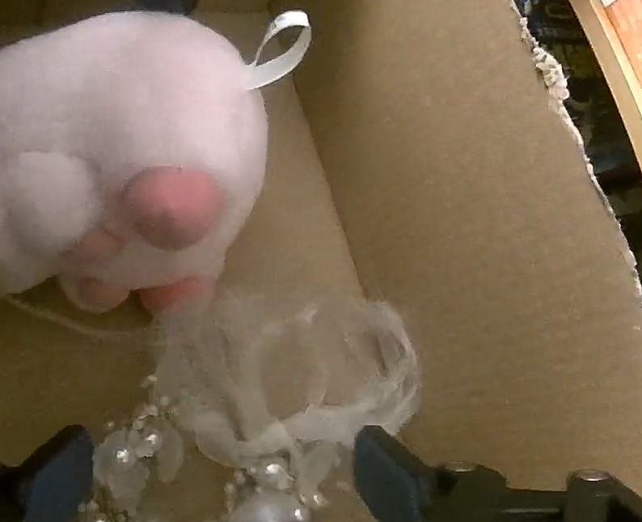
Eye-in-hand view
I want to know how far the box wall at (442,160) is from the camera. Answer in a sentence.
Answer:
The box wall at (442,160) has a depth from the camera of 17.1 cm.
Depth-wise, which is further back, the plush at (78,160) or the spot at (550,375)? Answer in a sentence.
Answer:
Looking at the plush at (78,160) and the spot at (550,375), the one further back is the spot at (550,375).
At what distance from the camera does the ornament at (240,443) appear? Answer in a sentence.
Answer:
The distance between the lens and the ornament at (240,443) is 17.2 cm.
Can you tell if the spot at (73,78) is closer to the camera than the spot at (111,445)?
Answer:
yep
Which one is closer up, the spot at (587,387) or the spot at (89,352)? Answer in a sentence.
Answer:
Of the spot at (587,387) and the spot at (89,352), the camera is closer to the spot at (587,387).
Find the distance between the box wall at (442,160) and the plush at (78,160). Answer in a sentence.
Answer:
The estimated distance from the plush at (78,160) to the box wall at (442,160) is 10.0 cm.
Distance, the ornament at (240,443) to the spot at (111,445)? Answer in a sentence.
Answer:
In the real scene, the ornament at (240,443) and the spot at (111,445) are separated by 3.8 cm, point to point.
